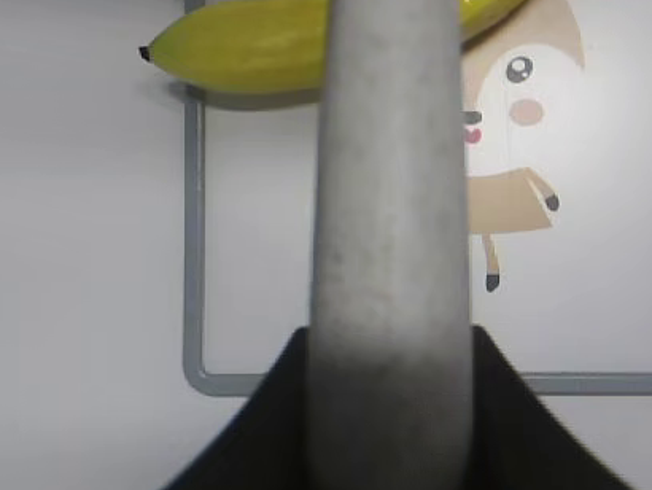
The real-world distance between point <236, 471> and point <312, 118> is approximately 0.243 metres.
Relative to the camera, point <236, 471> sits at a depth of 0.084 metres.
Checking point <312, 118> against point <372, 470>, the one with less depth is point <372, 470>.
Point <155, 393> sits 0.323 metres from the camera.
